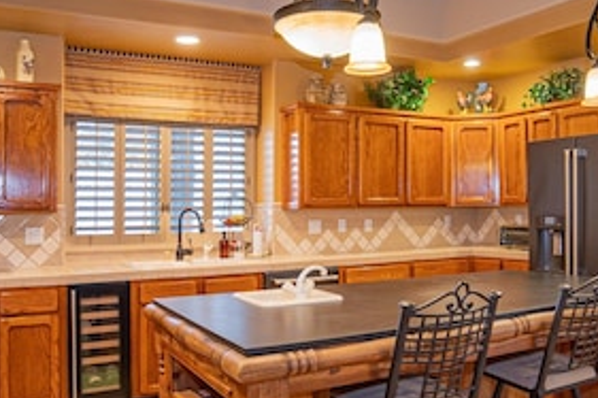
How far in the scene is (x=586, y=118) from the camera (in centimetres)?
488

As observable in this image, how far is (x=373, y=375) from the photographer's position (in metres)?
2.12

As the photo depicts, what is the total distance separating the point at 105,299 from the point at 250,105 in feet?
6.82

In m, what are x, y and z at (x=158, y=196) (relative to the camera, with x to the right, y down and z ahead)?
(-1.12, 0.00, 5.10)

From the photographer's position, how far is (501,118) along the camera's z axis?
5705mm

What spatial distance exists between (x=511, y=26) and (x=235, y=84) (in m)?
2.24

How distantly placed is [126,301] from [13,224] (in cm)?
102

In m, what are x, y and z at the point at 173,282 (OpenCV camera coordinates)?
(-0.85, 0.57, 4.29)

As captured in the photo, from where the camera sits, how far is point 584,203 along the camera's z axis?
4.46 m

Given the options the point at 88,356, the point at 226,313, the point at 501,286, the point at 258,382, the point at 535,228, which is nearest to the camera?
the point at 258,382

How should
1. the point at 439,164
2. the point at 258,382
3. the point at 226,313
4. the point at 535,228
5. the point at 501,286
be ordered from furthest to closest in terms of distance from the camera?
the point at 439,164 > the point at 535,228 > the point at 501,286 > the point at 226,313 > the point at 258,382

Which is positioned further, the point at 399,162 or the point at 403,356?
the point at 399,162

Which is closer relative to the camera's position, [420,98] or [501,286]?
[501,286]

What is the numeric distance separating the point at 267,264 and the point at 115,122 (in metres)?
1.63

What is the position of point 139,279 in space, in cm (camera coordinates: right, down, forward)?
(-105, 55, 420)

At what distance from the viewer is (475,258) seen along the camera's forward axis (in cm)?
566

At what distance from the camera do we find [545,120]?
526cm

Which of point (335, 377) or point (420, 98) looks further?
point (420, 98)

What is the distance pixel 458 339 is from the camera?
217 centimetres

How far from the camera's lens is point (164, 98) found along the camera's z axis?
5021mm

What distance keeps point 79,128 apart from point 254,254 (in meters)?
1.66

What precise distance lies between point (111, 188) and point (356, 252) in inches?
85.7

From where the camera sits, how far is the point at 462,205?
5905 mm
